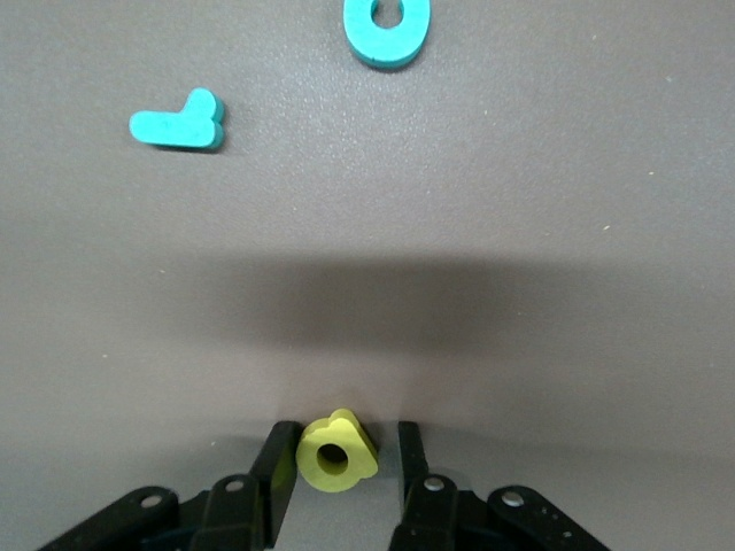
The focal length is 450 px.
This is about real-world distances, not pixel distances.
pixel <608, 323> to pixel <484, 150> straight line: 7.0 cm
pixel <494, 157> distance from viewpoint: 13.8 cm
depth at pixel <608, 323>: 14.7 cm
pixel <105, 69> camera depth: 13.5 cm
range to pixel <39, 279>: 14.7 cm
distance from camera to pixel <503, 326>: 14.8 cm
